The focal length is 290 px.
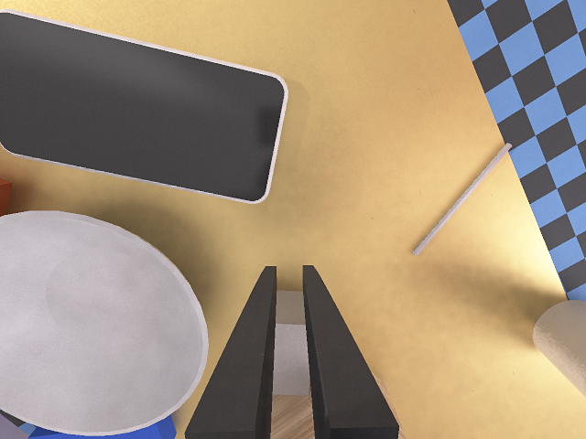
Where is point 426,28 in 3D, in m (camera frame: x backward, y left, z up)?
(-0.149, -0.068, 0.097)

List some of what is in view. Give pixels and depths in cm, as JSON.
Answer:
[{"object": "block", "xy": [290, 346], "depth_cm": 16.1}, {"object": "bowl", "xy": [93, 326], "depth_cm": 18.8}, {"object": "phone", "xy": [137, 109], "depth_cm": 14.8}]

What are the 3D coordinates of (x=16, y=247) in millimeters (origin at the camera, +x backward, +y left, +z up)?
(-157, 148, -15)

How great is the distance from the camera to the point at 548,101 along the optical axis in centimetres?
16.1

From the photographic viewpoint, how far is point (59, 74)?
0.14 meters

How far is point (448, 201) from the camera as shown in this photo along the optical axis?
176 millimetres

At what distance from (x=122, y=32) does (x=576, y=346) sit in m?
0.30

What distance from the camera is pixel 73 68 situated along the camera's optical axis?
0.14m

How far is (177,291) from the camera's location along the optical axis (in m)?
0.17

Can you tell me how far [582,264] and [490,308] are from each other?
0.209 ft

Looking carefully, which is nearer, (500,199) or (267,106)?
(267,106)

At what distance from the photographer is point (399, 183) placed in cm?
17.2

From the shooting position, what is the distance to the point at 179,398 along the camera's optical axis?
0.17 m

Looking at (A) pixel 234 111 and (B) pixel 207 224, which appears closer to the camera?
(A) pixel 234 111

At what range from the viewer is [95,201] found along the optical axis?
169 millimetres

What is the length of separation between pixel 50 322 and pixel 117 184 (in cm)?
10.2

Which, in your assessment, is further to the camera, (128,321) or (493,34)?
(128,321)

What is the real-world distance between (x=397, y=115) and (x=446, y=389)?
0.20 metres
